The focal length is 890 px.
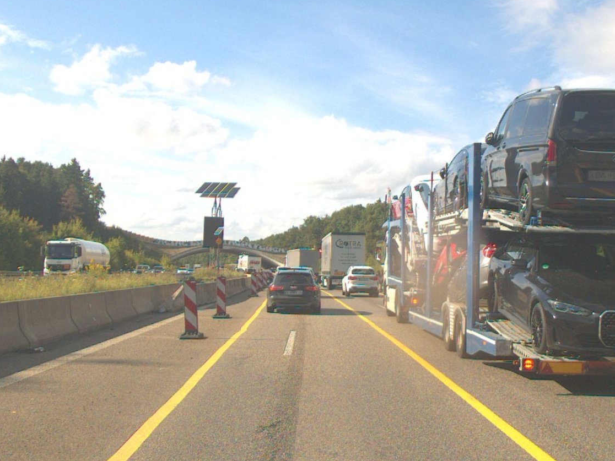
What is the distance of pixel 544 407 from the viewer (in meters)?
10.1

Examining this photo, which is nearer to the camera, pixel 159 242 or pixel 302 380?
pixel 302 380

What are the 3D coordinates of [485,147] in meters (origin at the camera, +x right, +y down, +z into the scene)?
(2.84, -1.26, 14.15)

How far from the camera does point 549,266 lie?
40.0ft

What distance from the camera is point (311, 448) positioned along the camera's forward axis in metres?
7.60

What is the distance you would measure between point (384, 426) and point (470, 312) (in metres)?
6.67

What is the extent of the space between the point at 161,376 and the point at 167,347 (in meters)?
4.51

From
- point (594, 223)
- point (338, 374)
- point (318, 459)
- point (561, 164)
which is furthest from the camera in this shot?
point (338, 374)

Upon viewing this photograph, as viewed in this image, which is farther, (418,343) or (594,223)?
(418,343)

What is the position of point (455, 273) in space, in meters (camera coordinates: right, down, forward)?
(3.20, 0.89, 19.15)

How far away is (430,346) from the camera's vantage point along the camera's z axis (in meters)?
17.6

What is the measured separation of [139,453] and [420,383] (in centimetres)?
563

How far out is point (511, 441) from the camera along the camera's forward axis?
26.0 ft

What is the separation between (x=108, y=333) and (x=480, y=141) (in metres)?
9.86

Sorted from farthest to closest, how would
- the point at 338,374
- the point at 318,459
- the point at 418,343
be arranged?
the point at 418,343 > the point at 338,374 > the point at 318,459

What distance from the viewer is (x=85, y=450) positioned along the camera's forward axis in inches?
292

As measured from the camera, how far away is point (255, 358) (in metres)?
14.9

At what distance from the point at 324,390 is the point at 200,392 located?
62.3 inches

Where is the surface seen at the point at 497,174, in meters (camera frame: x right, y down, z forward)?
(3.40, -0.95, 15.91)

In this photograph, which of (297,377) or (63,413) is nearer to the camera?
(63,413)

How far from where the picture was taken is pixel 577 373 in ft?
35.4

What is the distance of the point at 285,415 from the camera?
9.27 metres

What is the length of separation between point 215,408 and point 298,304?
64.5 ft
